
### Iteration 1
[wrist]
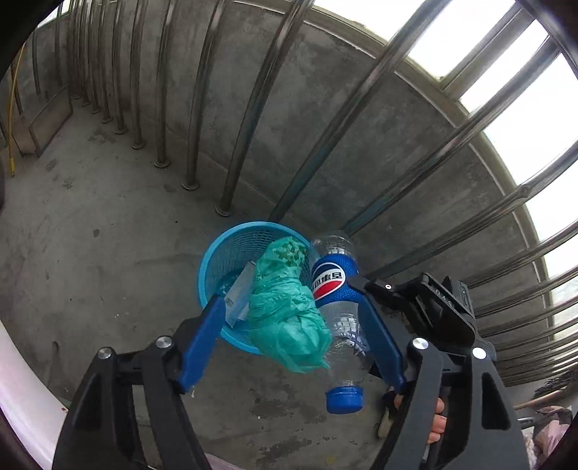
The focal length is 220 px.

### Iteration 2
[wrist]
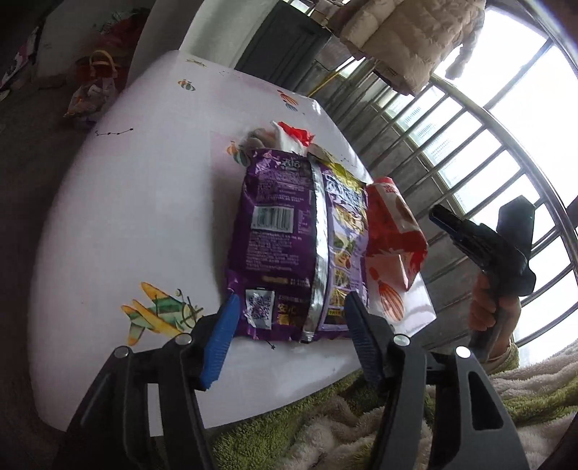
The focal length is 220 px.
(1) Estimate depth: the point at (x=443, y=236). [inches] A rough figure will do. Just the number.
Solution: 33
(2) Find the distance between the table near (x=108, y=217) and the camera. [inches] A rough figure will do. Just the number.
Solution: 5
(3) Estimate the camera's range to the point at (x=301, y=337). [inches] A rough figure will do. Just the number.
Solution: 7
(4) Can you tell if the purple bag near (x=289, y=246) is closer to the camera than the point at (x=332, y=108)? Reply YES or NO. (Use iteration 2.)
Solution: YES
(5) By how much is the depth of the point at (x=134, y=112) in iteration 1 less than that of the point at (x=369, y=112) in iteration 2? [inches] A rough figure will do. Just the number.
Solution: 31
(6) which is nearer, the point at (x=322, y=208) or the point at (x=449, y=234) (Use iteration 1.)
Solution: point at (x=449, y=234)
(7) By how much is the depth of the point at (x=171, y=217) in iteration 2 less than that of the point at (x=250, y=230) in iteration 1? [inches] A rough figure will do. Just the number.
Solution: 10
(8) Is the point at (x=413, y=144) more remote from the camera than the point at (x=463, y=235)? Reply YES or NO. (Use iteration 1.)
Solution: YES
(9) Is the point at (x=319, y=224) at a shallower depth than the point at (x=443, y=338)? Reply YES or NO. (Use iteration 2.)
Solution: YES
